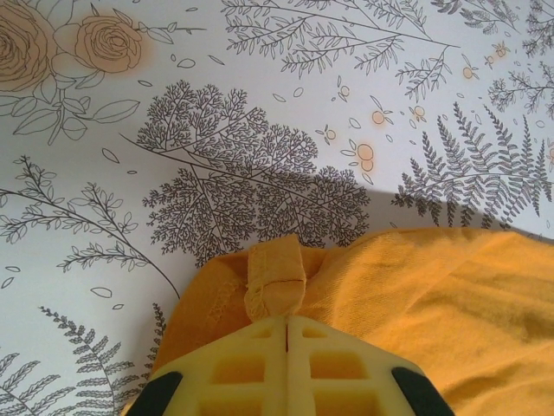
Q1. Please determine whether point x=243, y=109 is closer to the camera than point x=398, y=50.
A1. Yes

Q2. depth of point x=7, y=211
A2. Maybe 0.133 m.

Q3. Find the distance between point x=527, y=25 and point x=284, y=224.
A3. ~0.259 m

